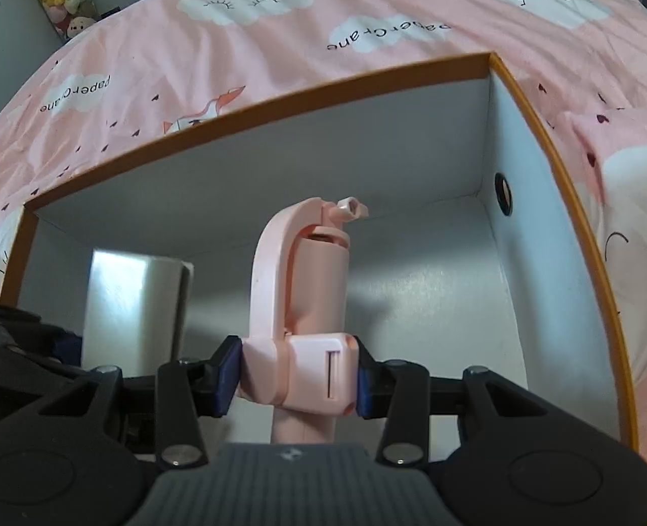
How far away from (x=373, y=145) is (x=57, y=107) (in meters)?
0.64

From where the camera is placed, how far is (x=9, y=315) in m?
0.15

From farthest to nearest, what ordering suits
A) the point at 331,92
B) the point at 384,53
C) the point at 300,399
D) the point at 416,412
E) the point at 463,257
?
the point at 384,53 → the point at 463,257 → the point at 331,92 → the point at 300,399 → the point at 416,412

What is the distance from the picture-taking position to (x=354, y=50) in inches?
15.95

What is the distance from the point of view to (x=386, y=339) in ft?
0.72

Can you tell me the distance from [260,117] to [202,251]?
0.463 ft

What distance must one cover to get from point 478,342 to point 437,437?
0.201ft

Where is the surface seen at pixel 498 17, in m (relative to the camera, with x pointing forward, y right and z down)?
(0.393, 0.246, -0.327)

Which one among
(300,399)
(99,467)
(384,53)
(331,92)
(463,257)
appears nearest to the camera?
(99,467)

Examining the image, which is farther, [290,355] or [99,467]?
[290,355]

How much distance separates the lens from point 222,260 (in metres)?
0.28

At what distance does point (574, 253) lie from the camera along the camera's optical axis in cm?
10.9

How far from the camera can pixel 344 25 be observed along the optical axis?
0.45 meters

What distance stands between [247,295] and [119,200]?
10.9 cm

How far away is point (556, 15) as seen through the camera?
0.38m

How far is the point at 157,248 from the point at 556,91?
40.7 centimetres

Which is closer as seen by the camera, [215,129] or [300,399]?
[300,399]

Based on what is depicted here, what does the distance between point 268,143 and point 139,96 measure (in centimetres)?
38.2

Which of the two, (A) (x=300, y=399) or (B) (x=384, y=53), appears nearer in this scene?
(A) (x=300, y=399)

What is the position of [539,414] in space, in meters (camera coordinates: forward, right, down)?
(0.069, 0.049, 0.034)

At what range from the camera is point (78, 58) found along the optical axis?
22.16 inches

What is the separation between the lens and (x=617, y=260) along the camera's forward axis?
0.20 meters

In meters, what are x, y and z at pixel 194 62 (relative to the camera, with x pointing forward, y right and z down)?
(0.451, -0.175, -0.279)
